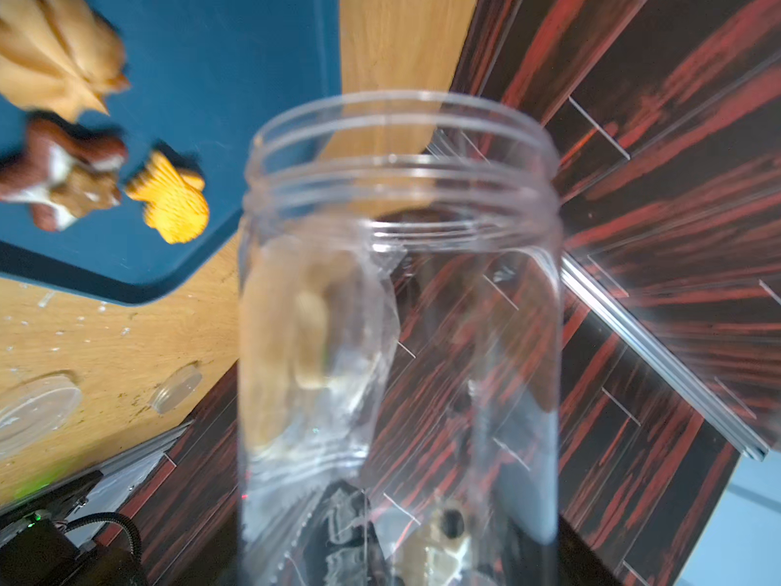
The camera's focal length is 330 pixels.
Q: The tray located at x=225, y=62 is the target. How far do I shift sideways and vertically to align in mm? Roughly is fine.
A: 90 mm to the left, 114 mm up
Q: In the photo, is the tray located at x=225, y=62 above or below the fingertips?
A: above
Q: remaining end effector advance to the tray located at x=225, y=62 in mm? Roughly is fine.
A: 153 mm
